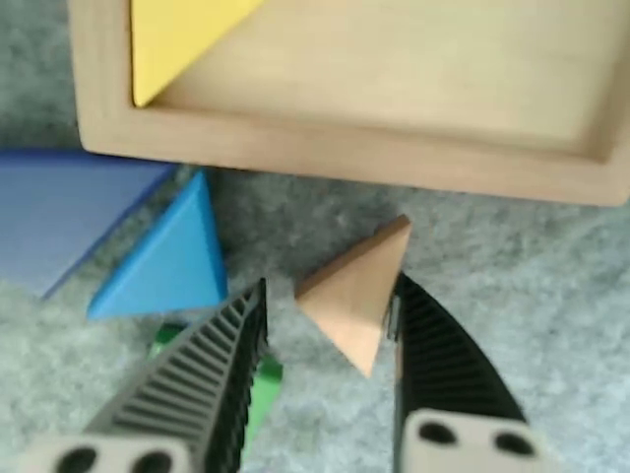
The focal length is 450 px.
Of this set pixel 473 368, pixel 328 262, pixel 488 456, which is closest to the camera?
pixel 488 456

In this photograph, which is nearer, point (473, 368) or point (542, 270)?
point (473, 368)

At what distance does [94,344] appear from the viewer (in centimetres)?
11.5

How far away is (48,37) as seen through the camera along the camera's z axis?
0.08m

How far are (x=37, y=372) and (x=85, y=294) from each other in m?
0.03

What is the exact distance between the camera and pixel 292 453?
14.1 centimetres

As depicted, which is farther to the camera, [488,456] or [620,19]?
[620,19]

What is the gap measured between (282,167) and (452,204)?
0.04 meters

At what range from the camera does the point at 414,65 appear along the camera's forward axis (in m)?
0.09

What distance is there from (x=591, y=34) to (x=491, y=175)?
3.5 cm

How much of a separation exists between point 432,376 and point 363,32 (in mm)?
67

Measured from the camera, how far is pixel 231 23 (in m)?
0.08

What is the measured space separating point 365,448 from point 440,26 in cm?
12.4

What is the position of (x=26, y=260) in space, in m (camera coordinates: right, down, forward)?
(-0.058, 0.006, 0.093)

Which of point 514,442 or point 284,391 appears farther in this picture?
point 284,391

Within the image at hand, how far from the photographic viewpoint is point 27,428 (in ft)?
0.40

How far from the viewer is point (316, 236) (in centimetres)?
10.8

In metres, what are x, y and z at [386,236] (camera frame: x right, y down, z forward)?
(0.019, 0.001, 0.104)

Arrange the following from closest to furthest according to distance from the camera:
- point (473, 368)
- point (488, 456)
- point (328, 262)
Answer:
point (488, 456), point (473, 368), point (328, 262)

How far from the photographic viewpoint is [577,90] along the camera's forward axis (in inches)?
3.86

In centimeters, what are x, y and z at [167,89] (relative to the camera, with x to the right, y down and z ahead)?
(-2.6, -2.7, 8.6)

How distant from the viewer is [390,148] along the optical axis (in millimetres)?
92
